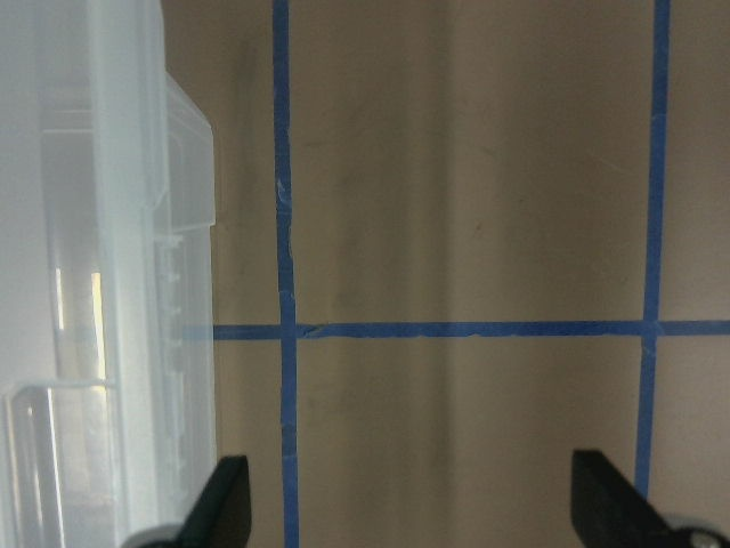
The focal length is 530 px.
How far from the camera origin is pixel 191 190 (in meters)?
0.329

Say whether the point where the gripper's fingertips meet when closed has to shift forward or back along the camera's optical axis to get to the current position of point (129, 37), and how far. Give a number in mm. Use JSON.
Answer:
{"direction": "forward", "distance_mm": 19}

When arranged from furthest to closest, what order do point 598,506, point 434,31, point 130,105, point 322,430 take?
point 322,430 > point 434,31 > point 130,105 > point 598,506

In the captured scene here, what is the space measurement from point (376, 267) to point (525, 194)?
10.5 centimetres

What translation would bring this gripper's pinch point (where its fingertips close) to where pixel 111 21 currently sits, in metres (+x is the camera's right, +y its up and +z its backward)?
(-0.098, 0.143, -0.018)

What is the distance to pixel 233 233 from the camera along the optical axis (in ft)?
1.109

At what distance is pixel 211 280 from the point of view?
1.117ft

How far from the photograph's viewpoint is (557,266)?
342 millimetres

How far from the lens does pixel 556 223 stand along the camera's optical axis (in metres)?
0.339

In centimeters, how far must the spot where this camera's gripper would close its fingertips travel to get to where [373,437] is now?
20.0

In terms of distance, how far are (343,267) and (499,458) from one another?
6.48 inches

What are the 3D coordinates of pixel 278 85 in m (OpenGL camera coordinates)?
(-0.055, 0.117, -0.328)

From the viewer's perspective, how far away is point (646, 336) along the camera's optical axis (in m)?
0.347

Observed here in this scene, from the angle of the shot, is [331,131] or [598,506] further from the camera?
[331,131]

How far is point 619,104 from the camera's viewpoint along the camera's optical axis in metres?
0.332

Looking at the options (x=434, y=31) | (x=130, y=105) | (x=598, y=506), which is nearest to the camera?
(x=598, y=506)

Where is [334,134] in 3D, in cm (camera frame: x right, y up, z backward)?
(-2.0, 8.7, -33.2)

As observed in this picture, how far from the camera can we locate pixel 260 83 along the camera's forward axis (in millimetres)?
328

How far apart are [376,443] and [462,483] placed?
0.211 feet

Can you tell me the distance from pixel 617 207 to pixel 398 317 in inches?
6.17

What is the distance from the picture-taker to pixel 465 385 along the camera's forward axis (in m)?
0.350

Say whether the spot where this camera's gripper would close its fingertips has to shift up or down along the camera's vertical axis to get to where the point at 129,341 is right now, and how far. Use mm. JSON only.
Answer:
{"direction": "up", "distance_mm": 34}

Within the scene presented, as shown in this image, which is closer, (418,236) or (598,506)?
(598,506)

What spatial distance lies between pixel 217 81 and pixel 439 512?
315 millimetres

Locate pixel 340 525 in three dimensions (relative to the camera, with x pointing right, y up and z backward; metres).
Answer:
(-0.018, -0.171, -0.360)

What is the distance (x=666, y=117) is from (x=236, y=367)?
0.317 m

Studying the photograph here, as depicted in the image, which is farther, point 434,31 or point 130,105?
point 434,31
